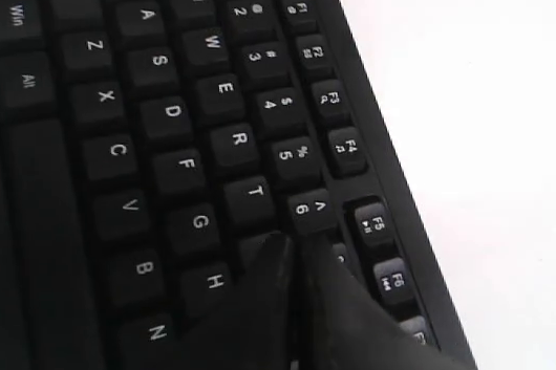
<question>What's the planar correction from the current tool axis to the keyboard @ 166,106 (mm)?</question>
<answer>Shift 42mm left and 29mm up.</answer>
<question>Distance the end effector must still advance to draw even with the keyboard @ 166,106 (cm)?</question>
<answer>Close to 6.5cm.</answer>
